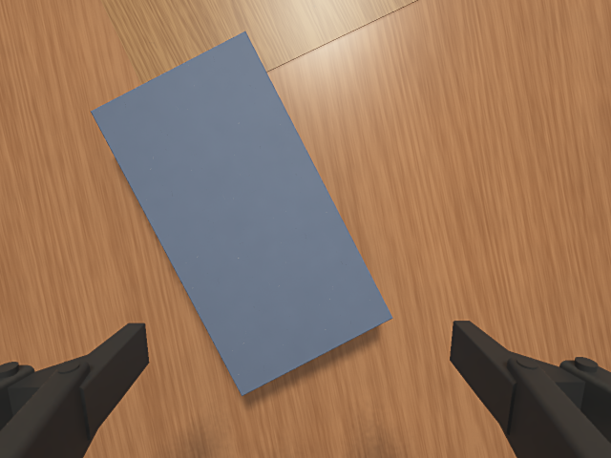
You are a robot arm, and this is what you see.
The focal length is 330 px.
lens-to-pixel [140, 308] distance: 24.9 cm
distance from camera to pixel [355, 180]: 24.8 cm
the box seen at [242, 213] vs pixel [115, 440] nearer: the box seen at [242, 213]
